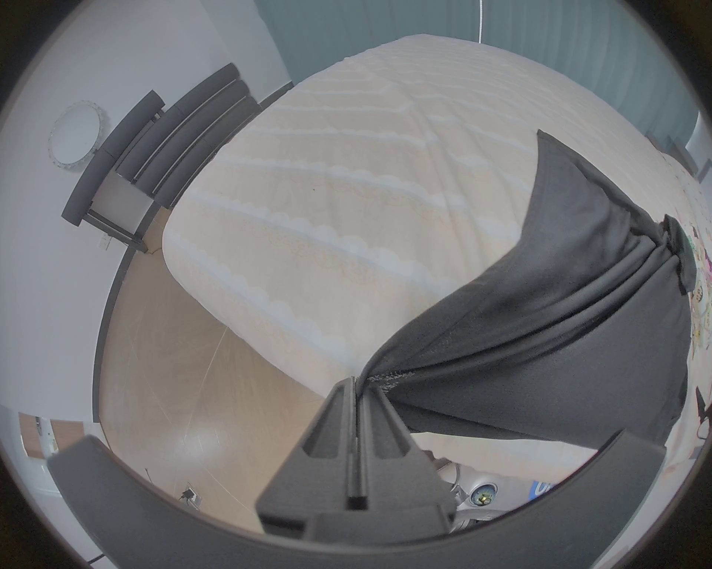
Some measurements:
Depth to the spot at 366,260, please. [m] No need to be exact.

0.15 metres

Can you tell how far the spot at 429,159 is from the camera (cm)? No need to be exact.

17 centimetres

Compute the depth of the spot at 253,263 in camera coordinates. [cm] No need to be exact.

17 centimetres

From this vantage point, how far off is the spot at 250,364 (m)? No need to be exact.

0.60 metres

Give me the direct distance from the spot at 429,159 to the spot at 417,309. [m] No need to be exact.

0.15 metres

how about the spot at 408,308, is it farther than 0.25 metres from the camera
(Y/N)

N

